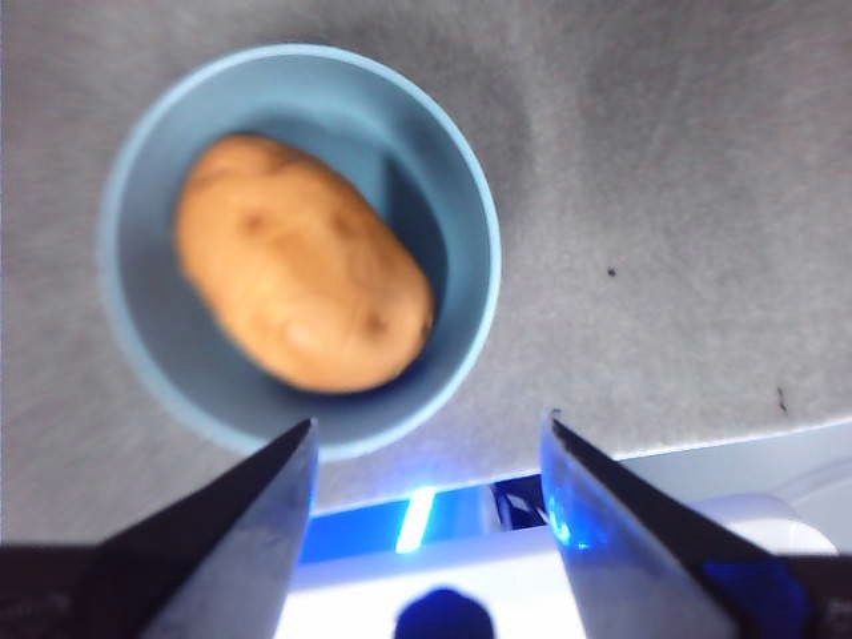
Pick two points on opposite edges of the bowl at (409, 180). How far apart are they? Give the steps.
Real size: about 12.4 cm
Edge pixels: (100, 234), (500, 266)
Size in pixels = sqrt((500 - 100)^2 + (266 - 234)^2) = 401 px
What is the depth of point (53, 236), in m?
0.249
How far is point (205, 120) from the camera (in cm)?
19.0
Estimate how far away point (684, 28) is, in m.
0.214
